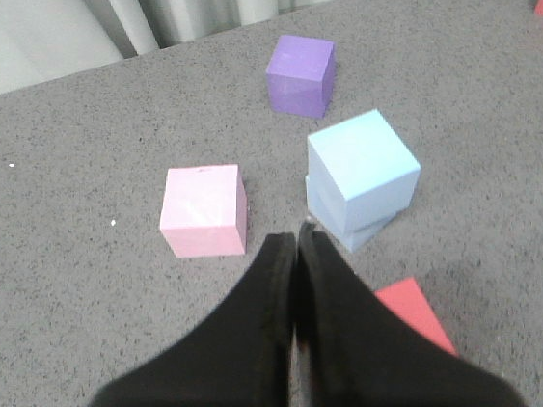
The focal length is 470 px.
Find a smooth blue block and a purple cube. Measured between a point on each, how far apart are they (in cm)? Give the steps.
Smooth blue block: at (364, 171), depth ≈ 32.7 cm
Purple cube: at (301, 67), depth ≈ 47.7 cm
Difference in the image plane ≈ 10.8 cm
Depth difference = 47.7 - 32.7 = 15.0 cm
Distance = sqrt(difference in the image plane^2 + depth difference^2) = sqrt(10.8^2 + 15.0^2) = 18.5 cm
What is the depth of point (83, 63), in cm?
57.3
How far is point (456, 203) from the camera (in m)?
0.443
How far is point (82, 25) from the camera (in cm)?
53.7
